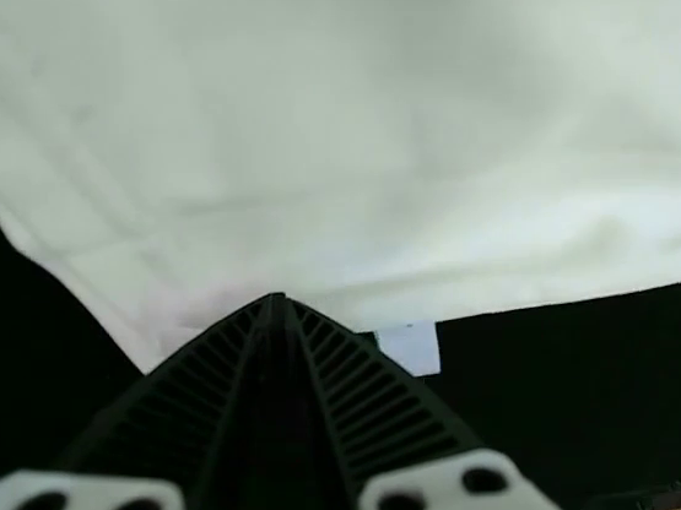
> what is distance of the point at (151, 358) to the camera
Maybe 16.2 centimeters.
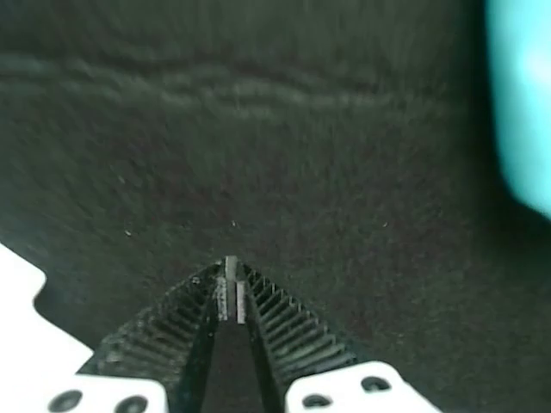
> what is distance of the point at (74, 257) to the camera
Maybe 15.4 centimeters.
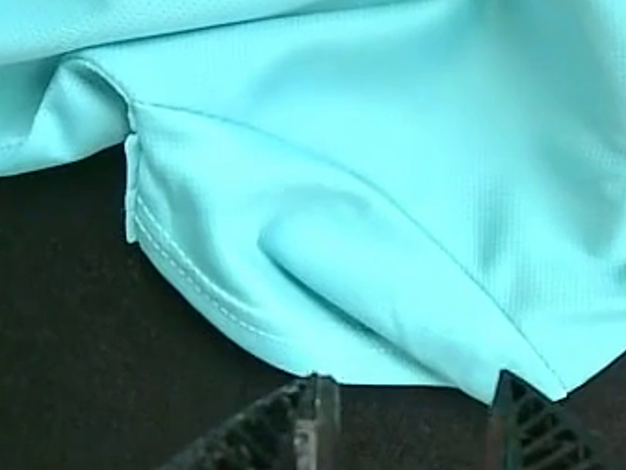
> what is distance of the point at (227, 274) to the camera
Maybe 22.9 centimeters.
